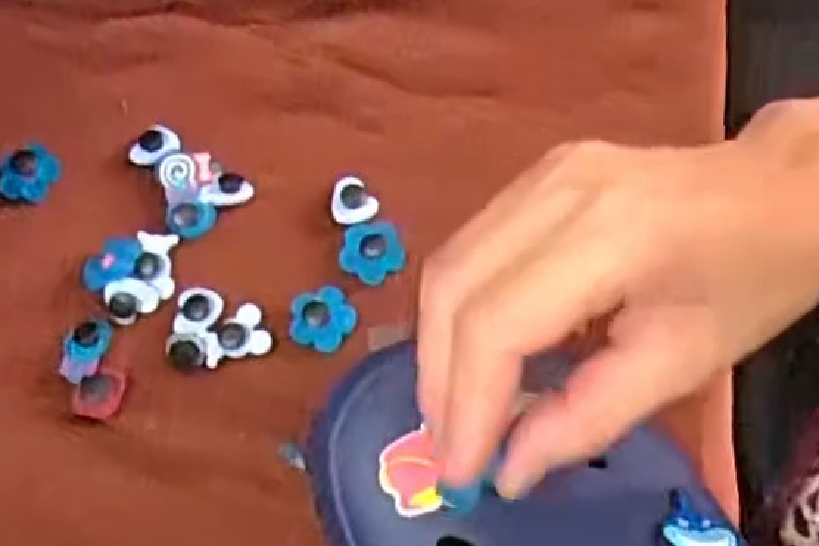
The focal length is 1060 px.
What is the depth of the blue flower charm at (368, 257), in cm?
41.5
